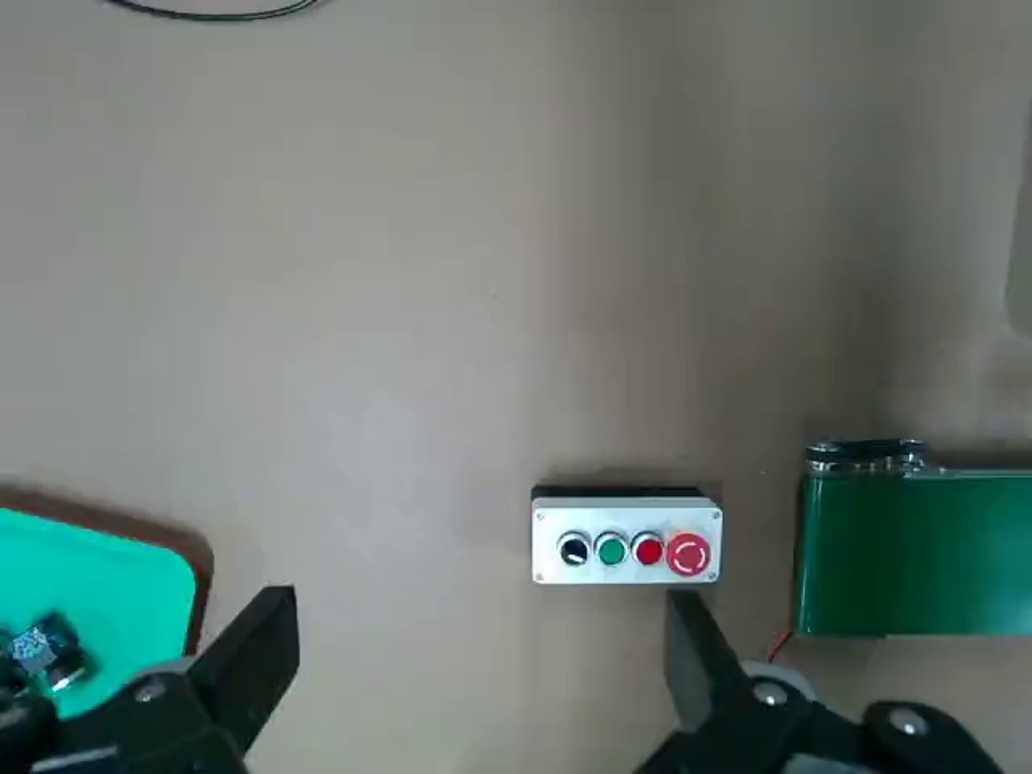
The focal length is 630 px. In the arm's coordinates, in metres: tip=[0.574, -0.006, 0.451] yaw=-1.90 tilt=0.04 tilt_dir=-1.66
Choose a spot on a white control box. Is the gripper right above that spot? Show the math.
White control box: at (607, 539)
Spot straight below the gripper: (500, 393)
Error right in the picture ≈ 0.094 m
Error up in the picture ≈ -0.122 m
Picture right, in the arm's axes = (cos(yaw), sin(yaw)) = (cos(-1.90), sin(-1.90)) = (-0.323, -0.946)
Picture up, in the arm's axes = (-sin(yaw), cos(yaw)) = (0.946, -0.323)
Move = error right × picture right + error up × picture up = 0.094 × (-0.323, -0.946) + (-0.122) × (0.946, -0.323) = (-0.146, -0.050) m
Goal = tip + move = (0.574, -0.006) + (-0.146, -0.050) = (0.428, -0.056) m
Length of the move = √((-0.146)² + (-0.050)²) = 0.154 m
Lined up (within 0.02 m)? 0.154 ≥ 0.02, so no
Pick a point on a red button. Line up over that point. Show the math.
Red button: at (689, 555)
Spot straight below the gripper: (500, 393)
Error right in the picture ≈ 0.164 m
Error up in the picture ≈ -0.134 m
Picture right, in the arm's axes = (cos(yaw), sin(yaw)) = (cos(-1.90), sin(-1.90)) = (-0.323, -0.946)
Picture up, in the arm's axes = (-sin(yaw), cos(yaw)) = (0.946, -0.323)
Move = error right × picture right + error up × picture up = 0.164 × (-0.323, -0.946) + (-0.134) × (0.946, -0.323) = (-0.180, -0.112) m
Goal = tip + move = (0.574, -0.006) + (-0.180, -0.112) = (0.394, -0.118) m
Length of the move = √((-0.180)² + (-0.112)²) = 0.212 m
Lined up already (within 0.02 m)? 0.212 ≥ 0.02, so no
